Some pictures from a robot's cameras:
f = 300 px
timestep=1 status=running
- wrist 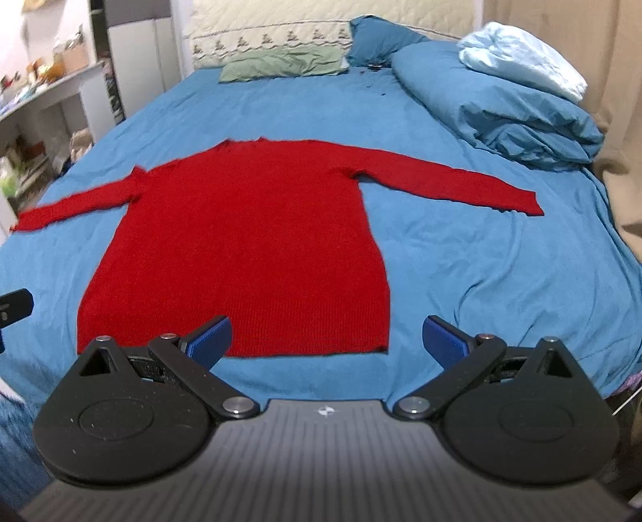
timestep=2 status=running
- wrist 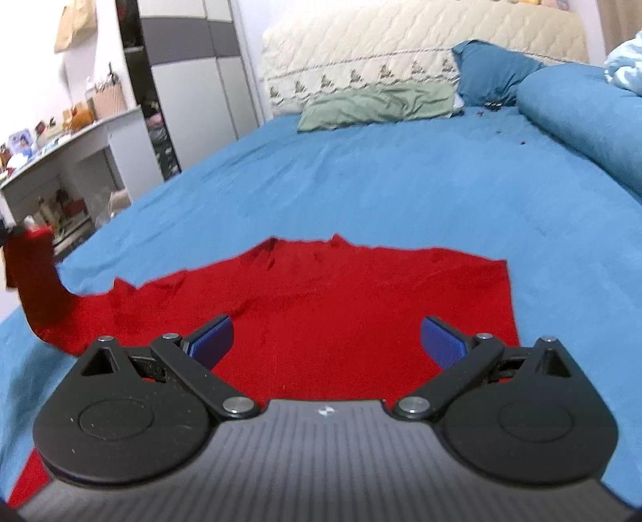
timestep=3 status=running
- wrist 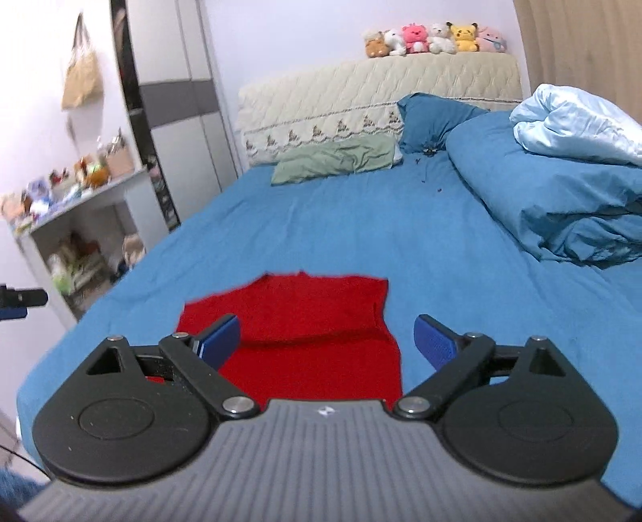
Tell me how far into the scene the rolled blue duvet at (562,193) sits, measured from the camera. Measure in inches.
18.4 inches

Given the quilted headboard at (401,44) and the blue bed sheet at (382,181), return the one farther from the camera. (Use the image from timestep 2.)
the quilted headboard

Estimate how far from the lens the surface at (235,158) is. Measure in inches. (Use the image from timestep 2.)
36.0 inches

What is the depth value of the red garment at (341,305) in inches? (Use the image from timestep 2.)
10.1 inches

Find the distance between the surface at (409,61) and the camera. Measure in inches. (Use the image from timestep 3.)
54.9 inches

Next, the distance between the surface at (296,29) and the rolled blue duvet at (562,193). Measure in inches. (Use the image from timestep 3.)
70.7 inches

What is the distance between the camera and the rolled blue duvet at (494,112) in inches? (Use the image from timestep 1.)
23.8 inches

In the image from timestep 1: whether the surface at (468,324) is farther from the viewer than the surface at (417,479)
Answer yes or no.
yes

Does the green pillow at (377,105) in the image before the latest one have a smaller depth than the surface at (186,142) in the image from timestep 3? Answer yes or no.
yes

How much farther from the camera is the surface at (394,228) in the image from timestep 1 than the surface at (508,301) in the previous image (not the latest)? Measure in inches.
7.0 inches

